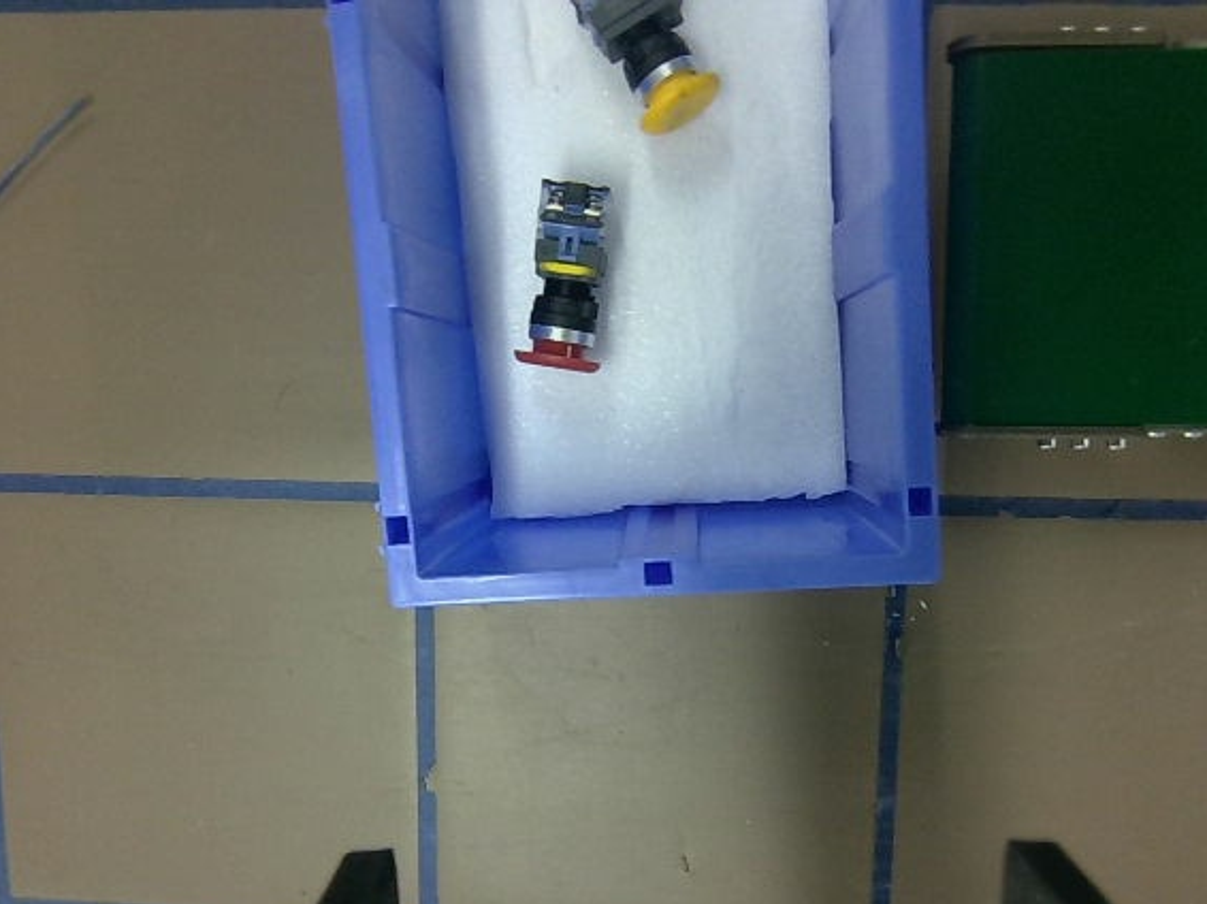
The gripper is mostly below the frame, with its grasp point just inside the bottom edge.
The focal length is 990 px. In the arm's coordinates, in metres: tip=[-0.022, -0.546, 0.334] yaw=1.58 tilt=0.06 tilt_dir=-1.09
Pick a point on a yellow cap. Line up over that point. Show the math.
Yellow cap: at (683, 97)
Going straight down, the gripper lands at: (678, 597)
Error right in the picture ≈ 0.003 m
Error up in the picture ≈ 0.199 m
Picture right, in the arm's axes = (cos(yaw), sin(yaw)) = (cos(1.58), sin(1.58)) = (-0.009, 1.000)
Picture up, in the arm's axes = (-sin(yaw), cos(yaw)) = (-1.000, -0.009)
Move = error right * picture right + error up * picture up = 0.003 * (-0.009, 1.000) + 0.199 * (-1.000, -0.009) = (-0.199, 0.001) m
New position = tip + move = (-0.022, -0.546) + (-0.199, 0.001) = (-0.221, -0.545) m
Distance to move = sqrt((-0.199)^2 + 0.001^2) = 0.199 m
Already lined up (within 0.02 m)? 0.199 >= 0.02, so no
